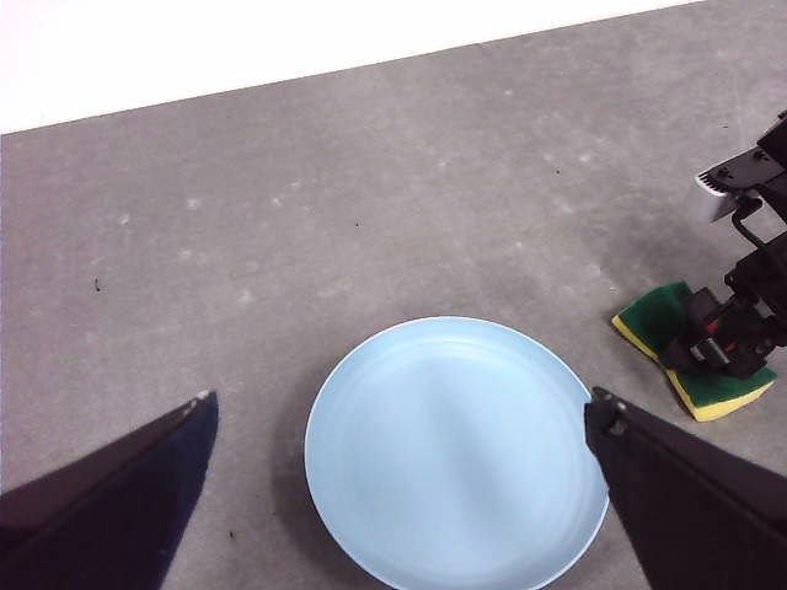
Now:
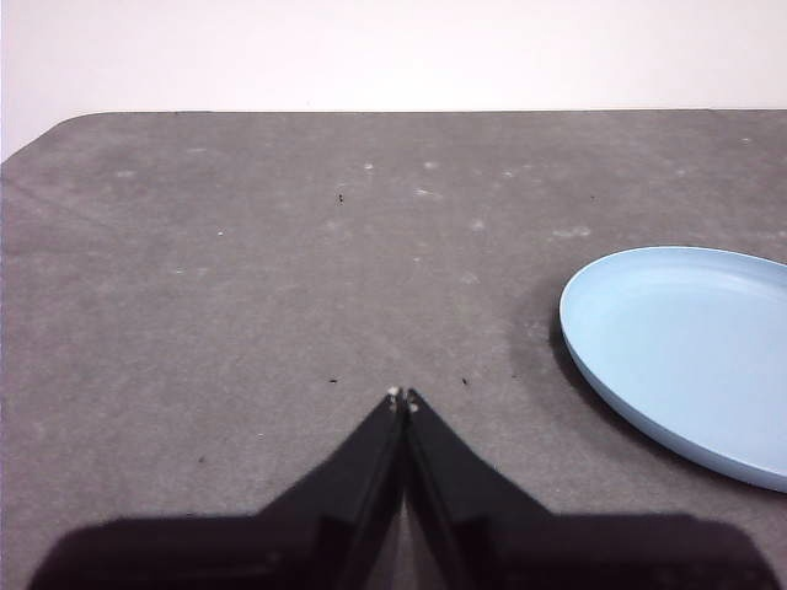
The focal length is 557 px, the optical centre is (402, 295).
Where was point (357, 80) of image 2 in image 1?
[92, 80]
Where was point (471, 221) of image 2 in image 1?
[238, 293]
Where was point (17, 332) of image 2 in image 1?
out of view
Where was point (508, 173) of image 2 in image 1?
[276, 201]
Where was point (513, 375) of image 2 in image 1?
[274, 512]
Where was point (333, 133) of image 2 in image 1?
[80, 163]
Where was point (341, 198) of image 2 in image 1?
[97, 285]
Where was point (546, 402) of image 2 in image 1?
[301, 538]
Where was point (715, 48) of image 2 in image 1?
out of view
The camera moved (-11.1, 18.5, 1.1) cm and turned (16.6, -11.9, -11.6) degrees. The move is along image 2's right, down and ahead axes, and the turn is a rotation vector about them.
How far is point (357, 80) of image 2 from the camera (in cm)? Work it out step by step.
In image 1: (92, 80)
Lens distortion: small
Corrected for the turn = (92, 80) rotated by (-16.6, 11.9, 11.6) degrees = (272, 222)
Parallax in y = 222 − 80 = 142 px
Pixels from centre = 222 − 295 = -73 px
Depth = (focal length × move down − pixels from centre × move ahead) ÷ parallax = (557 × 18.5 − (-73) × 1.1) ÷ 142 = (10304.5 − (-80.3)) ÷ 142 = 10384.8 ÷ 142 = 73.1 cm
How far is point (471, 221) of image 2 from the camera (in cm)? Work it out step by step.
In image 1: (238, 293)
Lens distortion: small
Corrected for the turn = (238, 293) rotated by (-16.6, 11.9, 11.6) degrees = (342, 433)
Parallax in y = 433 − 221 = 212 px
Pixels from centre = 433 − 295 = 138 px
Depth = (focal length × move down − pixels from centre × move ahead) ÷ parallax = (557 × 18.5 − 138 × 1.1) ÷ 212 = (10304.5 − 151.8) ÷ 212 = 10152.7 ÷ 212 = 47.9 cm
